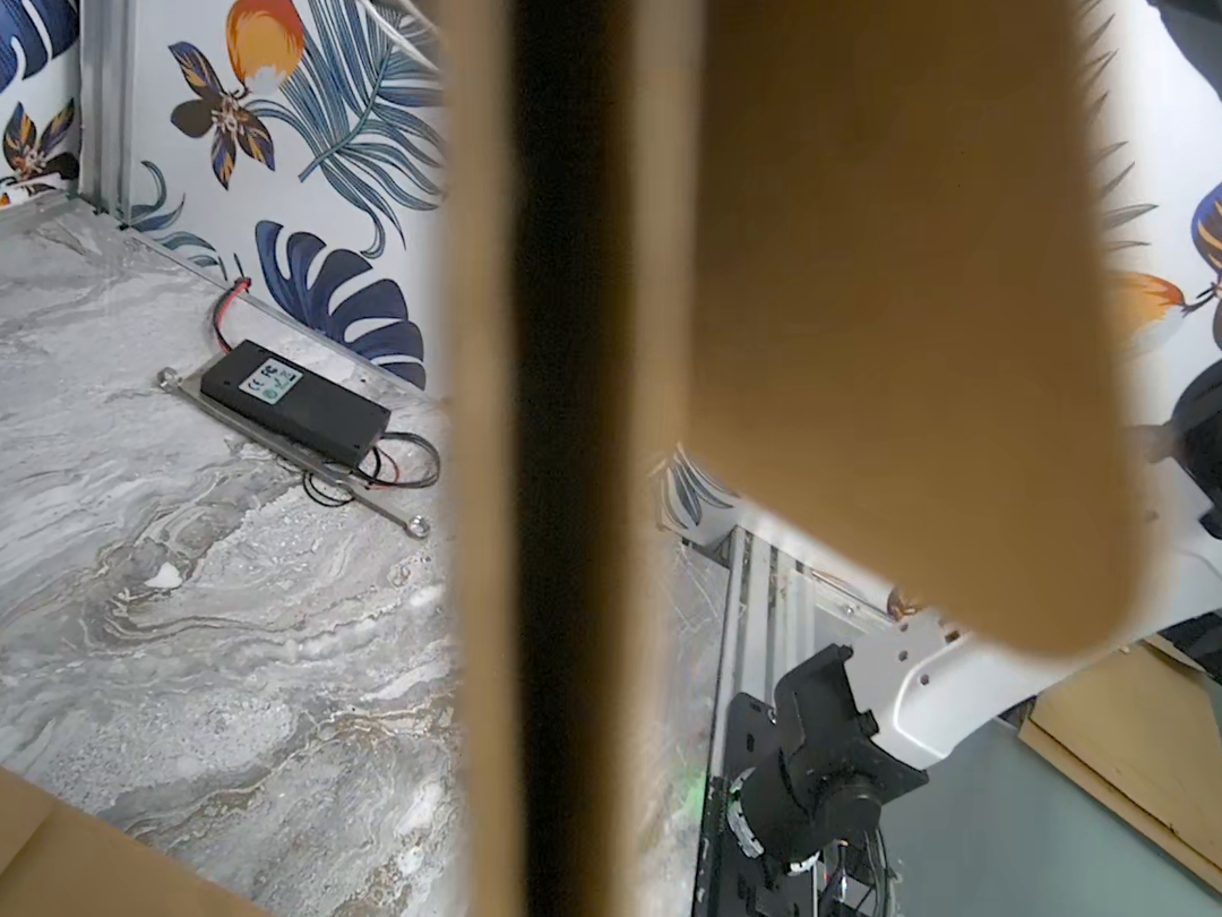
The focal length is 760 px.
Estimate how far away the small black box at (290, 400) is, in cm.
60.2
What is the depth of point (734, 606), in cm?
70.9
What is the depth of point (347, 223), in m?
0.74
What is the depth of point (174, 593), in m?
0.50
